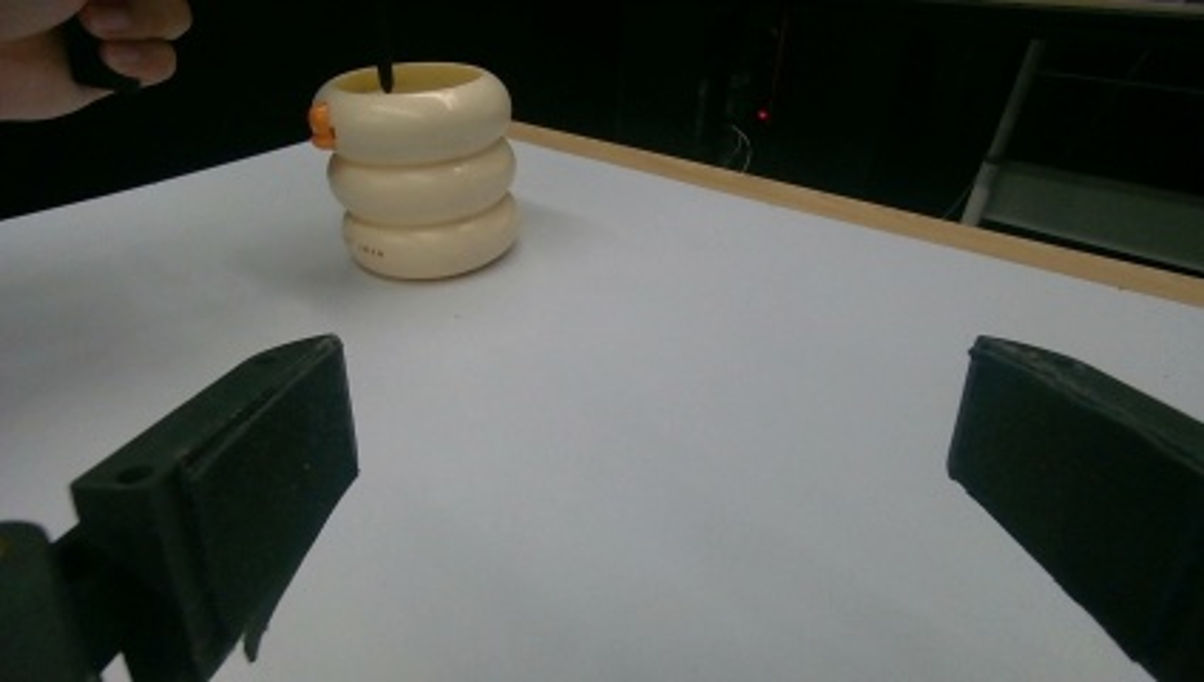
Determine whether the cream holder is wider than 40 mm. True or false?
true
